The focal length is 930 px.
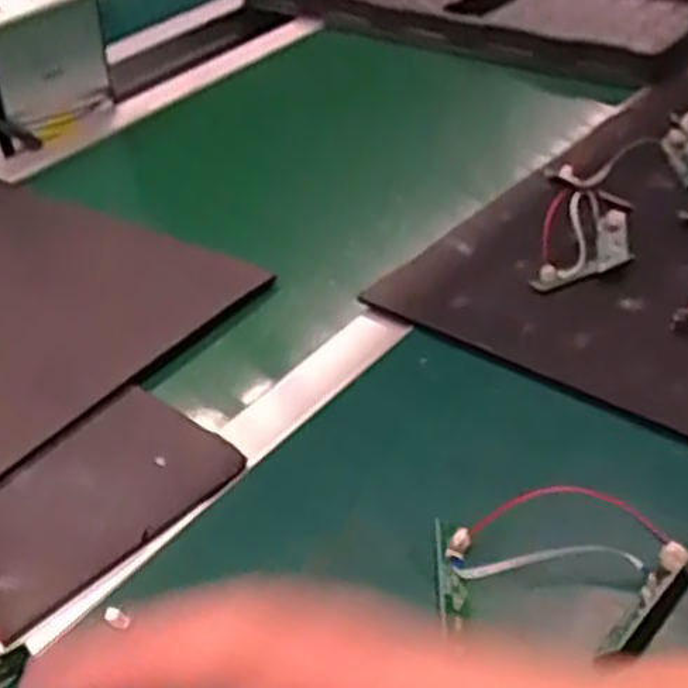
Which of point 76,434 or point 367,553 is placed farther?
point 76,434

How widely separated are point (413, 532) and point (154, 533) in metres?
0.14

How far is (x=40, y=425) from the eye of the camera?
58.6 centimetres

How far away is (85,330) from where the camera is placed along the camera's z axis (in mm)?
642

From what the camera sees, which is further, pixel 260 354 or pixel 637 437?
pixel 260 354

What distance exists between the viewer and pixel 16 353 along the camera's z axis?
0.64 m

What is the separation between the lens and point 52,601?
47.0 cm

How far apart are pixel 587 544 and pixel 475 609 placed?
0.07 m

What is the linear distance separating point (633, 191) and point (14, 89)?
55.2cm

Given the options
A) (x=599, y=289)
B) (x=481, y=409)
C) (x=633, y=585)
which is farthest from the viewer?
(x=599, y=289)

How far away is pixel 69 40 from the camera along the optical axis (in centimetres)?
92.0

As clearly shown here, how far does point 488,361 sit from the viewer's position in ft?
1.97

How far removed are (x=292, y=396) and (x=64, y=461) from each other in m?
0.14

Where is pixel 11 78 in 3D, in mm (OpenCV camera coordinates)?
(-290, -227, 893)

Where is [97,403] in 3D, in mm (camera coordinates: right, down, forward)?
(-153, 40, 595)

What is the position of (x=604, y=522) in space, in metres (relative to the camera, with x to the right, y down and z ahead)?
(0.130, 0.089, 0.447)

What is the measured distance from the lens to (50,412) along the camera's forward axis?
0.59 metres

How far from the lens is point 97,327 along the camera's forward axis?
64.0cm

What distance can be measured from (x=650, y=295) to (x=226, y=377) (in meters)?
0.29

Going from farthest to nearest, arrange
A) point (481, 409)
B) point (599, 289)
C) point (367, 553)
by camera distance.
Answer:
point (599, 289) → point (481, 409) → point (367, 553)

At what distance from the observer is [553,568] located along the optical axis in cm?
45.2

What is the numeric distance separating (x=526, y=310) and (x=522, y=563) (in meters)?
0.22

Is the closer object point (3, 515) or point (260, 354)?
point (3, 515)
